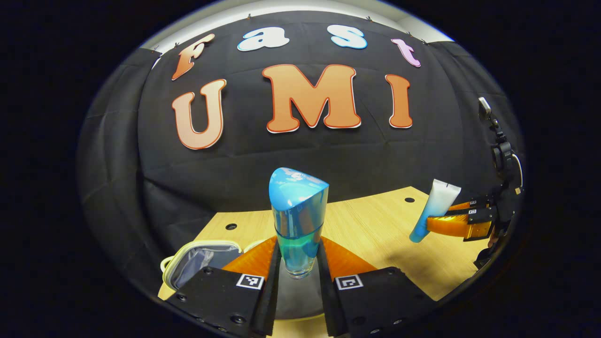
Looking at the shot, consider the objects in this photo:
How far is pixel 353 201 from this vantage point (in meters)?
0.745

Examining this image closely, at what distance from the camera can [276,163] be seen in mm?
632

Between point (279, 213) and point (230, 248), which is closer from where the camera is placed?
point (279, 213)

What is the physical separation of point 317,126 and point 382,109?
334mm

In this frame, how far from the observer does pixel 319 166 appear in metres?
0.656

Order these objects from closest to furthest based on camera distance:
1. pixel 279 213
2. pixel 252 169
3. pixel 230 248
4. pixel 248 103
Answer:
pixel 279 213
pixel 230 248
pixel 248 103
pixel 252 169

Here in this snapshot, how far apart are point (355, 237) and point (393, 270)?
489 mm

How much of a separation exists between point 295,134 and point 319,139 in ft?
0.339

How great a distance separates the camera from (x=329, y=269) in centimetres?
8.2

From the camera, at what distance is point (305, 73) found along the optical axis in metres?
0.484

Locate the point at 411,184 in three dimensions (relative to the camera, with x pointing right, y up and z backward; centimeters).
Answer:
(68.0, -8.3, -73.6)

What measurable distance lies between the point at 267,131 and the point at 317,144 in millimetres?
215

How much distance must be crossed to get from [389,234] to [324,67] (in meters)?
0.796

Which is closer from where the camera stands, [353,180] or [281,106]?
[281,106]

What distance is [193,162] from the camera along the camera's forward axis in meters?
0.601

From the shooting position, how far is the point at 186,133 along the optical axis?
0.537 meters

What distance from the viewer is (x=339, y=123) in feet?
1.884

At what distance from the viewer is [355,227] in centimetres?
53.8

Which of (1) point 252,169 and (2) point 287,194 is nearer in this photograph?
(2) point 287,194

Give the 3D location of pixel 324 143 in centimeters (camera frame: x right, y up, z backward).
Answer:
(10.4, 13.8, -61.2)

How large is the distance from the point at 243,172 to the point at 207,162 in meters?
0.190

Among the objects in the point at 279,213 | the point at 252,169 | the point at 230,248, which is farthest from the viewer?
the point at 252,169

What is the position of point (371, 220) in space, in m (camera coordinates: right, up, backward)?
(0.304, -0.233, -0.562)
